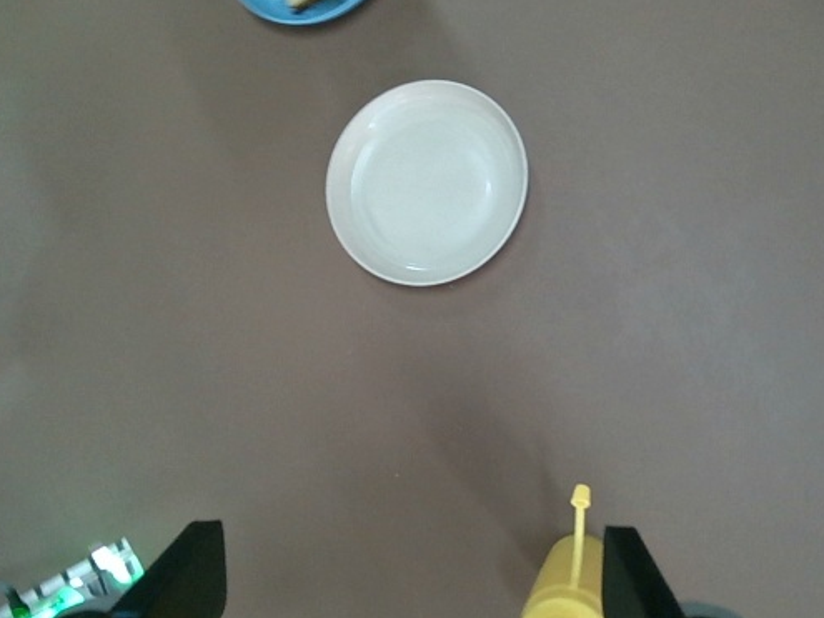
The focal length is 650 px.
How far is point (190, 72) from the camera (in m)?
0.718
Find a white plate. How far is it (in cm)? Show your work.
Pixel: (426, 187)
Edge pixels: (426, 80), (426, 284)
Span in the image = 284 − 80 = 204 px
True span ≈ 19.7 cm
Distance from the camera = focal length × true span ÷ span in the image = 650 × 19.7 ÷ 204 = 62.8 cm
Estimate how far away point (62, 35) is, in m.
0.769
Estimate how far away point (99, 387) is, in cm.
71.0
